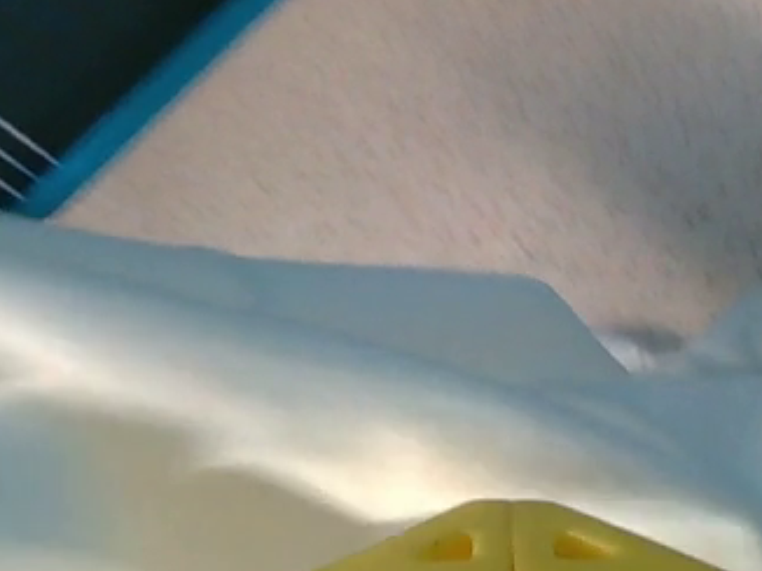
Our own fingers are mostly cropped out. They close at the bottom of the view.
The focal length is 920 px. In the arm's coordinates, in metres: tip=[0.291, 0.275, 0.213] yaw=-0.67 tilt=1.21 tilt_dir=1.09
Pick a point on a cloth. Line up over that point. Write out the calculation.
Cloth: pixel (314, 403)
Spot straight below the gripper: below the picture
Gap right in the picture: about -0.034 m
Gap up in the picture: about 0.028 m
Picture right, in the arm's axes = (cos(yaw), sin(yaw)) = (cos(-0.67), sin(-0.67)) = (0.784, -0.621)
Picture up, in the arm's axes = (-sin(yaw), cos(yaw)) = (0.621, 0.784)
Move = gap right * picture right + gap up * picture up = -0.034 * (0.784, -0.621) + 0.028 * (0.621, 0.784) = (-0.009, 0.043) m
Goal = tip + move = (0.291, 0.275) + (-0.009, 0.043) = (0.282, 0.318) m
Distance to move = sqrt((-0.009)^2 + 0.043^2) = 0.044 m
Lined up already (within 0.02 m)? 0.044 >= 0.02, so no
